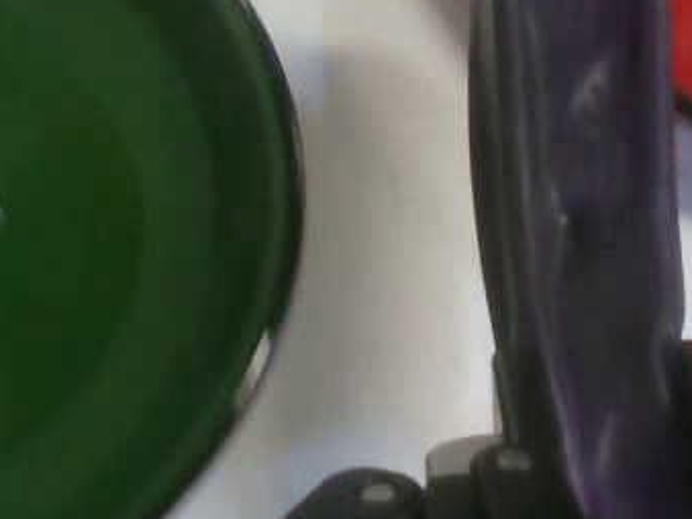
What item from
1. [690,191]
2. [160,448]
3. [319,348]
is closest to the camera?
[160,448]

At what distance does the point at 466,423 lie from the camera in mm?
305

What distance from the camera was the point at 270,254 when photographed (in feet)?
0.924

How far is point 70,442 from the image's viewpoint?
0.945 feet

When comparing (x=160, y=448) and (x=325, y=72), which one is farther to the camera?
(x=325, y=72)

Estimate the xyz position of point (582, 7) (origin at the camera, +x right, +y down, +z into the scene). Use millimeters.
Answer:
(36, -38, 186)

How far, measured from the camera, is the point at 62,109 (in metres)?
0.317

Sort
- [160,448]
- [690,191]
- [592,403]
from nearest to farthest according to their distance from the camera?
[592,403] → [160,448] → [690,191]

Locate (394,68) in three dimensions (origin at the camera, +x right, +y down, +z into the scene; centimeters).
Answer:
(1.4, -5.3, 34.0)

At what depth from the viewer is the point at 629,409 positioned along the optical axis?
174 mm

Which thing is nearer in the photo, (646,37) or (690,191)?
(646,37)

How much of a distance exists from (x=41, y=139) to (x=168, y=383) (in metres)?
0.075

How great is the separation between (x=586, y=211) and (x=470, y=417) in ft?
0.433

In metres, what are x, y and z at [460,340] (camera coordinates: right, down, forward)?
(0.029, 0.020, 0.313)

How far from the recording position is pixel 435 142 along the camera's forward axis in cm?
33.3

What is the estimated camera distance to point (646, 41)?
0.189m

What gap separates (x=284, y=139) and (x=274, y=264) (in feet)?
0.105

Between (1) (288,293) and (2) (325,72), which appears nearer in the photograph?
(1) (288,293)

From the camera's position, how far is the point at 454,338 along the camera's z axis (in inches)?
12.32

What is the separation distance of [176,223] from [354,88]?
6.6 cm

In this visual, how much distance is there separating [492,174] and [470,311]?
0.134m

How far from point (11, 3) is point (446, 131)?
11.9 cm

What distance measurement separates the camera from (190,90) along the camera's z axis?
1.014ft
